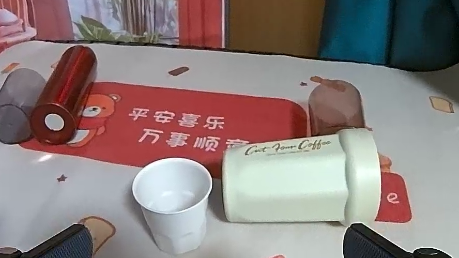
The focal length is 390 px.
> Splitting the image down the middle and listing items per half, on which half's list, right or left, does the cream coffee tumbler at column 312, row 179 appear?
right
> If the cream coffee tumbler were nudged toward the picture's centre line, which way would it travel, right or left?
left
